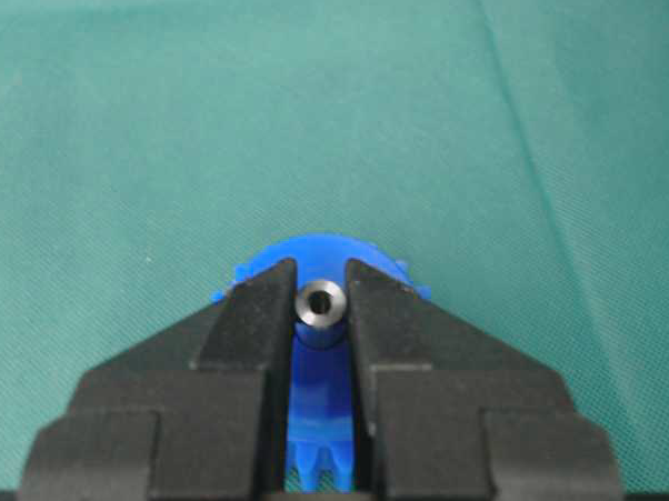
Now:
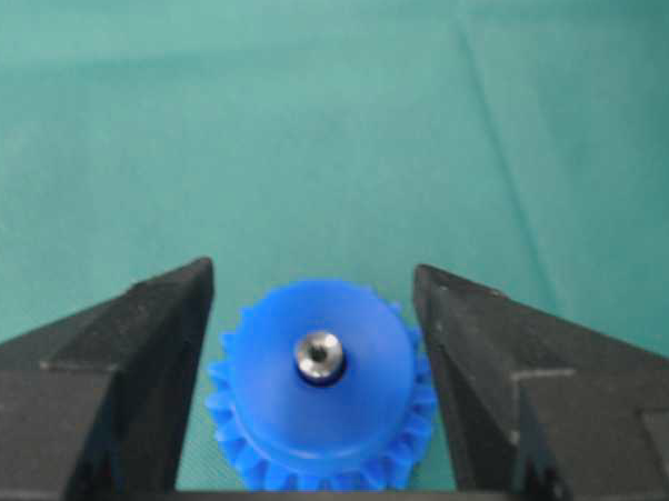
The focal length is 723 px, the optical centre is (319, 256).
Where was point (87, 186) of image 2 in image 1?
[73, 139]
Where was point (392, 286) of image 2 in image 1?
[397, 244]
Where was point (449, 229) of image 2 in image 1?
[456, 186]
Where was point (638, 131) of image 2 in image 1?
[654, 87]
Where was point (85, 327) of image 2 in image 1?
on the gripper
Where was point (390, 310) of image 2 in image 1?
[398, 262]
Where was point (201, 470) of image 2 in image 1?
hidden
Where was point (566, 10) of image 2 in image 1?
out of view
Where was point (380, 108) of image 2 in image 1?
[383, 61]
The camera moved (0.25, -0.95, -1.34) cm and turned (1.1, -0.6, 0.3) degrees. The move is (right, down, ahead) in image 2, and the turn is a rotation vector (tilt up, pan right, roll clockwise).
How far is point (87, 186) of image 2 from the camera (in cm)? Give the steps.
Match in image 1: (73, 139)
Lens distortion: small
Without the rotation = (73, 139) rotated by (-1.1, 0.6, -0.3) degrees = (82, 155)
Shift in y = 155 − 186 = -31 px
Pixels from centre = 155 − 256 = -101 px
Depth = (focal length × move down − pixels from centre × move ahead) / shift = (723 × (-0.95) − (-101) × (-1.34)) / (-31) = (-686.85 − 135.34) / (-31) = -822.19 / (-31) = 26.5 cm
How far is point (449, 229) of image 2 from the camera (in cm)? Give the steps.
Match in image 1: (456, 186)
Lens distortion: small
Without the rotation = (456, 186) rotated by (-1.1, 0.6, -0.3) degrees = (463, 199)
Shift in y = 199 − 229 = -30 px
Pixels from centre = 199 − 256 = -57 px
Depth = (focal length × move down − pixels from centre × move ahead) / shift = (723 × (-0.95) − (-57) × (-1.34)) / (-30) = (-686.85 − 76.38) / (-30) = -763.23 / (-30) = 25.4 cm
